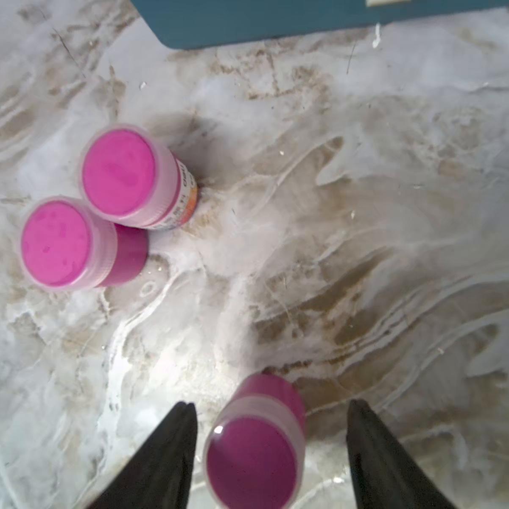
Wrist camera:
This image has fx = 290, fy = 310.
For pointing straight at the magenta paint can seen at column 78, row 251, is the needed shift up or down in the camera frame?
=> Up.
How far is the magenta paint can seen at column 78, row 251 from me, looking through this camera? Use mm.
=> ~103 millimetres.
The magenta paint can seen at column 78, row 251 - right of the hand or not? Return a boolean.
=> False
